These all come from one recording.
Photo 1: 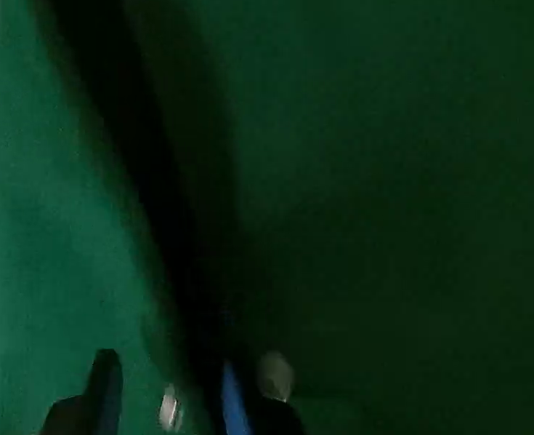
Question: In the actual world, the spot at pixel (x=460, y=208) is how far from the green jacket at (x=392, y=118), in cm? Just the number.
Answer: 2.3

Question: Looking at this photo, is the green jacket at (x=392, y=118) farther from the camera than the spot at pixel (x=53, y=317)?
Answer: no

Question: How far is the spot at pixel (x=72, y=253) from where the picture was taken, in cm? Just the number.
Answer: 11.1

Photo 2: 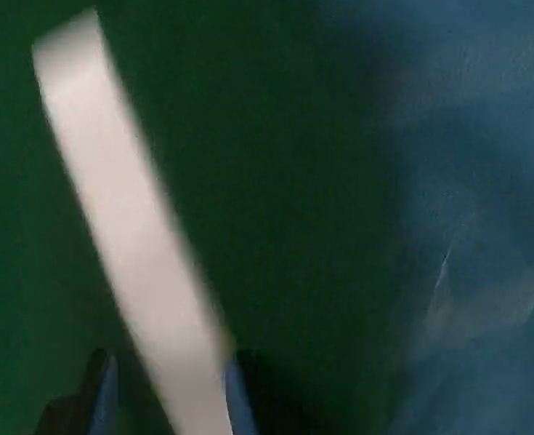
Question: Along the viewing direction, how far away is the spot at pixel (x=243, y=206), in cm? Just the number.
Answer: 9.4

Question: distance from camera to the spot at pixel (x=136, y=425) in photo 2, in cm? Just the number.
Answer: 10.9

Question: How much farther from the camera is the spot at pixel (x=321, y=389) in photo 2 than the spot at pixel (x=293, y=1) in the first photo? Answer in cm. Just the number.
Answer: 2.1

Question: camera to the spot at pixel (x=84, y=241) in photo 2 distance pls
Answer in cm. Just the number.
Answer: 10.0

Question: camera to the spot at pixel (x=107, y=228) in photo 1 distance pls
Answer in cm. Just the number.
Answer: 10.0

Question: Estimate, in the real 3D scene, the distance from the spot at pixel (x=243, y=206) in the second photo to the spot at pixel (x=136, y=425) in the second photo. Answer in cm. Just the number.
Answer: 6.8

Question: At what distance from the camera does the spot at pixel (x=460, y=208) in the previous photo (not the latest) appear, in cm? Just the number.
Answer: 8.7

